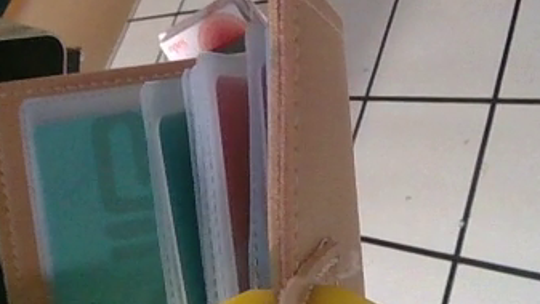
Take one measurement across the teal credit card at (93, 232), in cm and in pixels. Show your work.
Real span: about 2.5 cm
Endpoints: (39, 239), (154, 225)
Span in the image = sqrt((154 - 39)^2 + (239 - 225)^2) = 116 px
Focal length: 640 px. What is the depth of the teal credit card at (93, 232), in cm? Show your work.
Distance = focal length * real span / span in the image = 640 * 2.5 / 116 = 13.8 cm
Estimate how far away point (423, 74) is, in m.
0.436
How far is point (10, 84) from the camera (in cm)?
13.2
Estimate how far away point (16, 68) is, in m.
0.162
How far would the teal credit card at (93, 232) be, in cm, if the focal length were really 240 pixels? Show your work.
Distance = focal length * real span / span in the image = 240 * 2.5 / 116 = 5.2 cm
